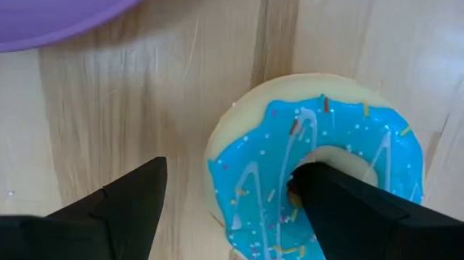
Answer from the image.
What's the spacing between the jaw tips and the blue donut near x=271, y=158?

It measures 2.8 cm.

